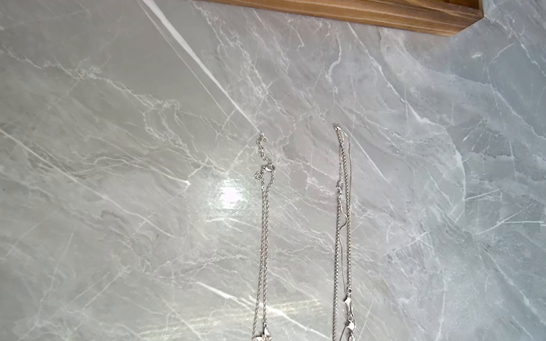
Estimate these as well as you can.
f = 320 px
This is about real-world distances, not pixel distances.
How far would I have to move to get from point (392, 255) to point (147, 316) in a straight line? around 0.215 metres
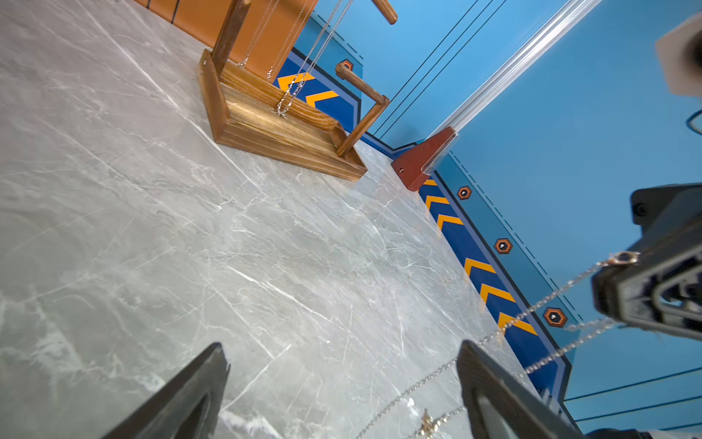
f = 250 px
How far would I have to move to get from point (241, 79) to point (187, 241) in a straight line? around 0.305 metres
